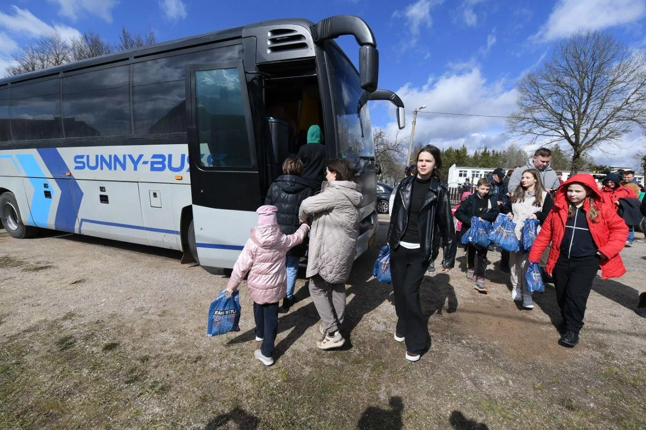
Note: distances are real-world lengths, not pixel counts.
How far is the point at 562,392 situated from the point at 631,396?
51 cm

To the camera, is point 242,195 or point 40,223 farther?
point 40,223

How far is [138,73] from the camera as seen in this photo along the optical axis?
15.1ft

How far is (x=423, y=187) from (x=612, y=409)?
218 centimetres

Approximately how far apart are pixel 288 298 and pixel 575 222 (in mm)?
3208

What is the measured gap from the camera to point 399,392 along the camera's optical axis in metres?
2.38

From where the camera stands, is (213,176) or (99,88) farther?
(99,88)

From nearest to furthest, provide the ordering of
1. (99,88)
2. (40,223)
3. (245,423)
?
(245,423) < (99,88) < (40,223)

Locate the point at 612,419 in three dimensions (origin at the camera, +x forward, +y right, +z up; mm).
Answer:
(2152, 2087, -1471)

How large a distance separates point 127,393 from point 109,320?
1431 mm

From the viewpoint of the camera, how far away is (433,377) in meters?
2.56

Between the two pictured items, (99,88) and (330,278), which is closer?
(330,278)

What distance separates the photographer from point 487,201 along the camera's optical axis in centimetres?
468

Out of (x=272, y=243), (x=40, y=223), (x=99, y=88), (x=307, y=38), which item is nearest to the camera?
(x=272, y=243)

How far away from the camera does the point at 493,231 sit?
4.08 metres

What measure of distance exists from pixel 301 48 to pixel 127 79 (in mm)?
3021

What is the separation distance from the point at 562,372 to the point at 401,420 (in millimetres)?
1659

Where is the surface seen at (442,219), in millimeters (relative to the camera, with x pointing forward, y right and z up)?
(2768, 1105, -42)

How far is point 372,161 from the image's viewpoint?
505 centimetres

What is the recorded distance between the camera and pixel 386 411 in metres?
2.21

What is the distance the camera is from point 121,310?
3637 mm

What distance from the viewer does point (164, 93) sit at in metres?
4.39

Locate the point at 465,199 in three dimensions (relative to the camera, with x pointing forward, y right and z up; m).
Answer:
(4.91, 2.33, 0.26)
